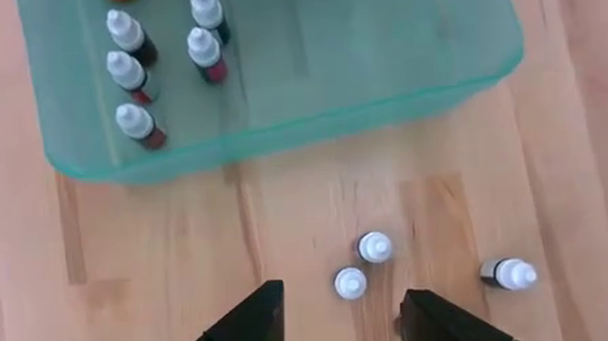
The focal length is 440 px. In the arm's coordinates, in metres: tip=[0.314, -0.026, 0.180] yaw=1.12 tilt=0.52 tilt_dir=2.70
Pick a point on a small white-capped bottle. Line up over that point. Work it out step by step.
Small white-capped bottle: at (509, 275)
Where the gripper would land: (328, 303)
Gap right in the picture ~ 0.101 m
Gap up in the picture ~ 0.016 m
Picture right, in the arm's axes = (cos(yaw), sin(yaw)) = (cos(1.12), sin(1.12)) = (0.436, 0.900)
Picture up, in the arm's axes = (-sin(yaw), cos(yaw)) = (-0.900, 0.436)
Move = gap right * picture right + gap up * picture up = 0.101 * (0.436, 0.900) + 0.016 * (-0.900, 0.436) = (0.030, 0.098) m
Target = tip + move = (0.314, -0.026) + (0.030, 0.098) = (0.344, 0.072) m
Distance to move = sqrt(0.030**2 + 0.098**2) = 0.102 m
Lined up already (within 0.02 m)? 0.102 >= 0.02, so no
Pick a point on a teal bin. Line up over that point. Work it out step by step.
Teal bin: at (361, 52)
Where the gripper would land: (328, 303)
Gap right in the picture ~ 0.024 m
Gap up in the picture ~ 0.166 m
Picture right, in the arm's axes = (cos(yaw), sin(yaw)) = (cos(1.12), sin(1.12)) = (0.436, 0.900)
Picture up, in the arm's axes = (-sin(yaw), cos(yaw)) = (-0.900, 0.436)
Move = gap right * picture right + gap up * picture up = 0.024 * (0.436, 0.900) + 0.166 * (-0.900, 0.436) = (-0.139, 0.094) m
Target = tip + move = (0.314, -0.026) + (-0.139, 0.094) = (0.175, 0.068) m
Distance to move = sqrt((-0.139)**2 + 0.094**2) = 0.168 m
Lined up already (within 0.02 m)? 0.168 >= 0.02, so no
